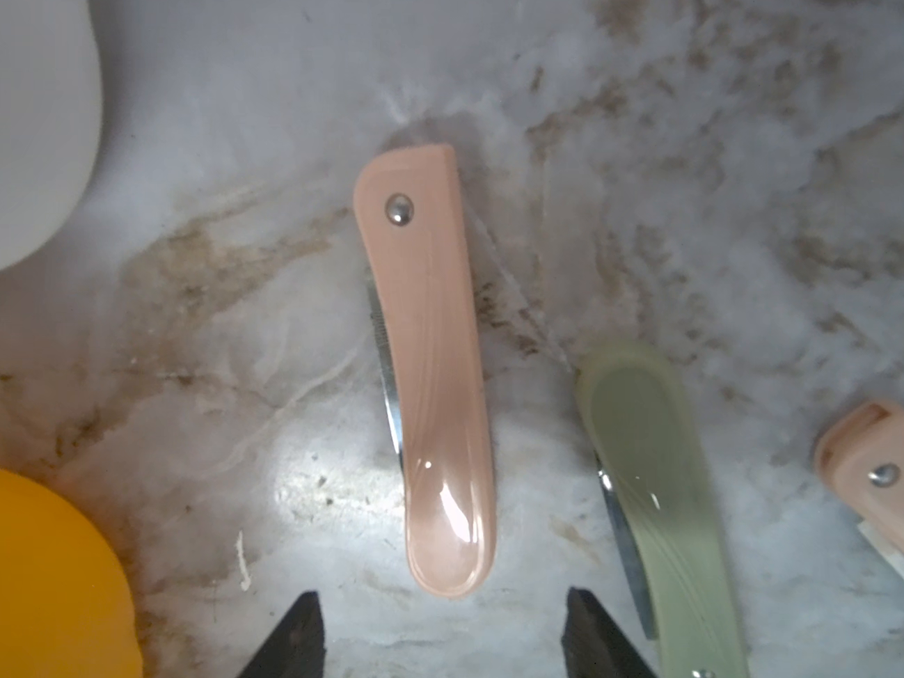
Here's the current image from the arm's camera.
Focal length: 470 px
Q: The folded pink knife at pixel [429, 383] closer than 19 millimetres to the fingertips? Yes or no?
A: No.
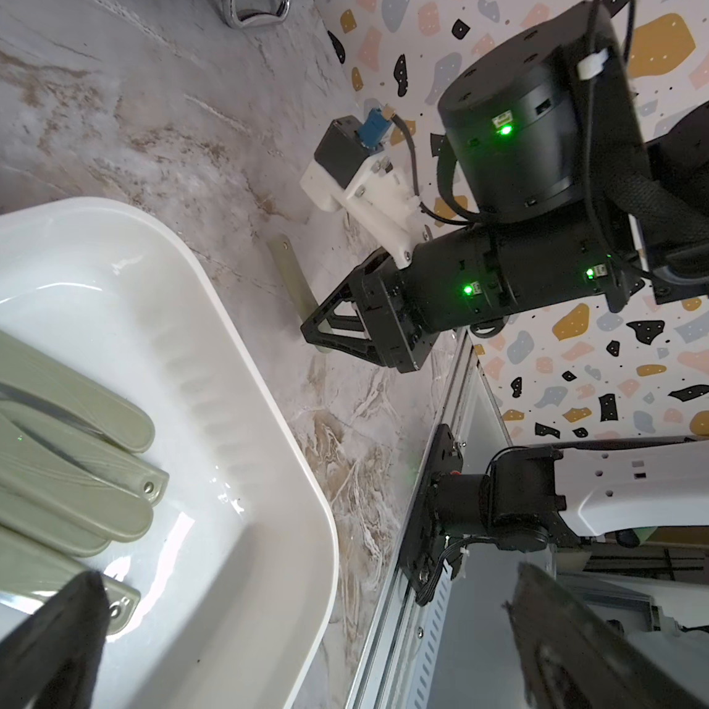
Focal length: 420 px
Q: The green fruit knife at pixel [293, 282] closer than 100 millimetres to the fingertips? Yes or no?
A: No.
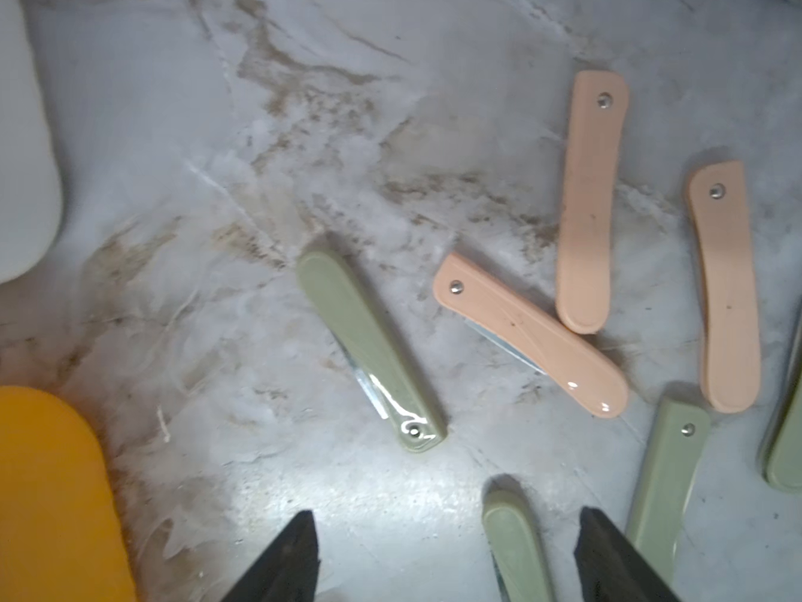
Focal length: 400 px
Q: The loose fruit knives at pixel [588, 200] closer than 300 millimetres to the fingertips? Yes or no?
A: Yes.
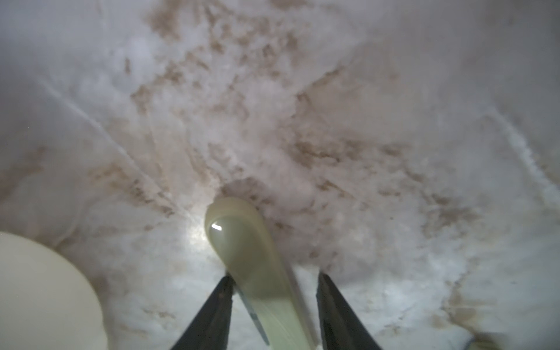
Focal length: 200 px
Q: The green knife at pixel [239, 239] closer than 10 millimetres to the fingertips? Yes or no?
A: No.
